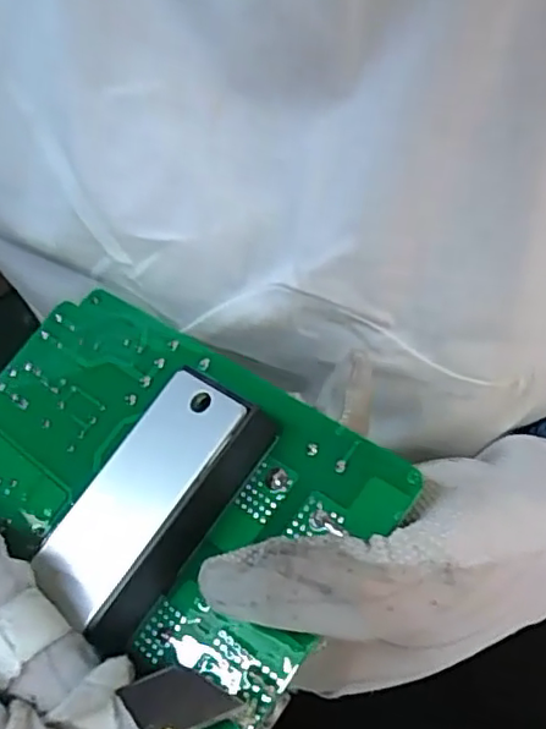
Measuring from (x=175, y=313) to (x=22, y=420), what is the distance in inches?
2.51

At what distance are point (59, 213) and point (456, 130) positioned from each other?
131mm

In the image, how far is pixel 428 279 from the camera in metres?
0.21

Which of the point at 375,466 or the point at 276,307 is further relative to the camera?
the point at 276,307

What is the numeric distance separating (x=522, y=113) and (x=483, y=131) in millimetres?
10

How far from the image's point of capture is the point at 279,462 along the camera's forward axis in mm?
198

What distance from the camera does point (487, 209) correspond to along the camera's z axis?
0.19 m

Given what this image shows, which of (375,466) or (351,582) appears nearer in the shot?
(351,582)

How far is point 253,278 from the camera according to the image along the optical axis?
0.23 m

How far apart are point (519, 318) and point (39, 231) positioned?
0.16 m

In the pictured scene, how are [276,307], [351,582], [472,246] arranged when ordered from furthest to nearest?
[276,307] > [472,246] > [351,582]

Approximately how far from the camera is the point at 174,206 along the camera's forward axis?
0.738 ft

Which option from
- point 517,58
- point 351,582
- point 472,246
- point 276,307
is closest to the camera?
point 351,582

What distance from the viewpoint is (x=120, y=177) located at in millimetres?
225

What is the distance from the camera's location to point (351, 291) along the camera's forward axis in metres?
0.21

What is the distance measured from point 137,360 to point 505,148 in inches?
5.05

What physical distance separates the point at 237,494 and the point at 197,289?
0.07 metres

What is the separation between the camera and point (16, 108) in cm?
23.0

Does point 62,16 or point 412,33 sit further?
point 62,16

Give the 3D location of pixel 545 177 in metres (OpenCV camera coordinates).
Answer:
(0.071, -0.048, 0.187)

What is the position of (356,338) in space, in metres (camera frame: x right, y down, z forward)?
(0.026, -0.008, 0.225)

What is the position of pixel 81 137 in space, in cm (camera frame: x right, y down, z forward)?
(-5.9, -7.0, 22.4)

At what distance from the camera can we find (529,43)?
17.5 centimetres
